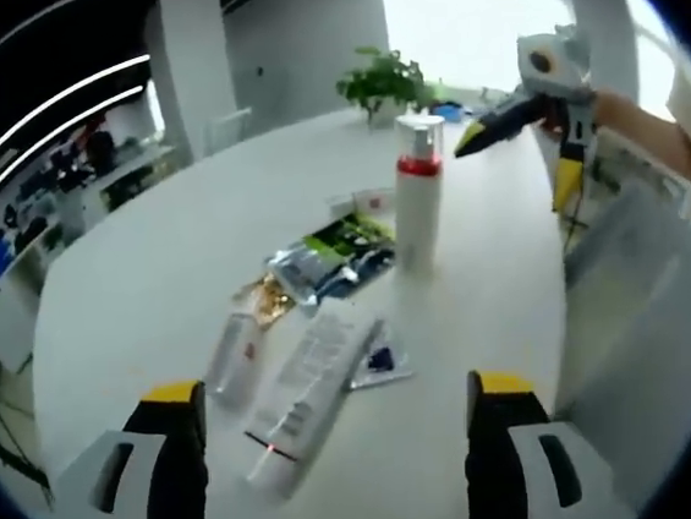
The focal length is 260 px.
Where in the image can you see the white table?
(157, 271)

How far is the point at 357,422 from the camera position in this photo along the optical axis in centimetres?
16.9

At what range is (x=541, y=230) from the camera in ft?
1.064

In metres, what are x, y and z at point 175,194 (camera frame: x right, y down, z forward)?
(-0.502, -0.195, 0.638)

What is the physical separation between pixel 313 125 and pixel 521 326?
121.1 centimetres

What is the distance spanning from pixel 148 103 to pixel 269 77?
2.377 metres

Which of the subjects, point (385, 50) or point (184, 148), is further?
point (184, 148)

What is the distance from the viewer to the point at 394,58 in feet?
2.724

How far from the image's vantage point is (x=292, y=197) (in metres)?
0.478

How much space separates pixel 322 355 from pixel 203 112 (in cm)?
298.2

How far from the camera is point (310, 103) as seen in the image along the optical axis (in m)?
2.640

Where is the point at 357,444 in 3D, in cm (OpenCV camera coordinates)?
(1.0, 13.5, 15.5)

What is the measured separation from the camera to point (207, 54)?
1.864 metres

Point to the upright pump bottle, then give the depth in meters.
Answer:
[417, 209], 0.229 meters

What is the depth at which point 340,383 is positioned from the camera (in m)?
0.183

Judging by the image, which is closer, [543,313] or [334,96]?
[543,313]

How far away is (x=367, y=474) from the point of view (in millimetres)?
136

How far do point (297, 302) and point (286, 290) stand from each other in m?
0.025

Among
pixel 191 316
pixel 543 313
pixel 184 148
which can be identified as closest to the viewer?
pixel 543 313

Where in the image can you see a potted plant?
[384, 81]
